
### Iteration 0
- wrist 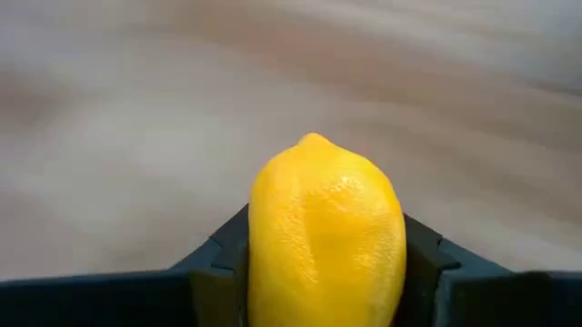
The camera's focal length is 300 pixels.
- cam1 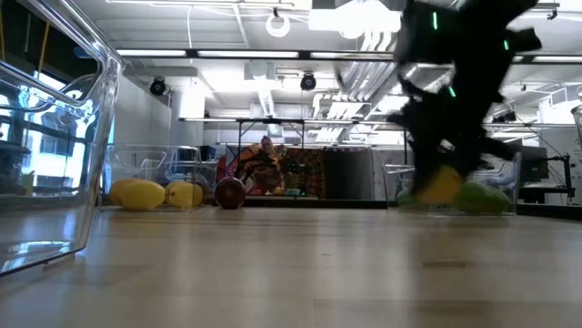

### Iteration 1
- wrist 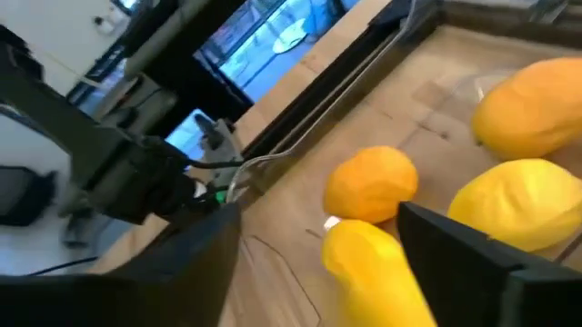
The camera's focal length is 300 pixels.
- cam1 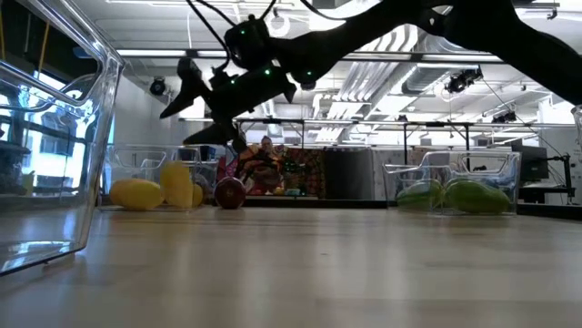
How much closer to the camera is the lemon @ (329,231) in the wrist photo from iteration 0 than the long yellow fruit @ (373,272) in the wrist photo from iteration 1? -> 10.7 centimetres
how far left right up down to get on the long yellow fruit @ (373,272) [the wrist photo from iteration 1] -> 3.5 centimetres right, then 6.8 centimetres down
